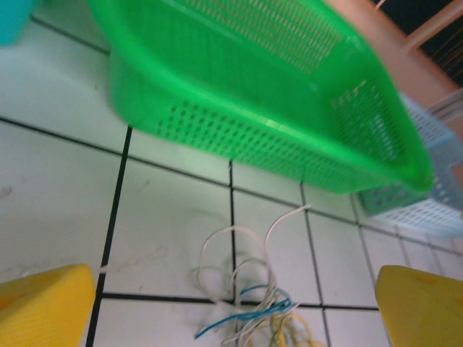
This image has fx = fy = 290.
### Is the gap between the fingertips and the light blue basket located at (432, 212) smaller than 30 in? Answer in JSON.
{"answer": true}

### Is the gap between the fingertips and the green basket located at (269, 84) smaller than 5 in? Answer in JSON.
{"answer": false}

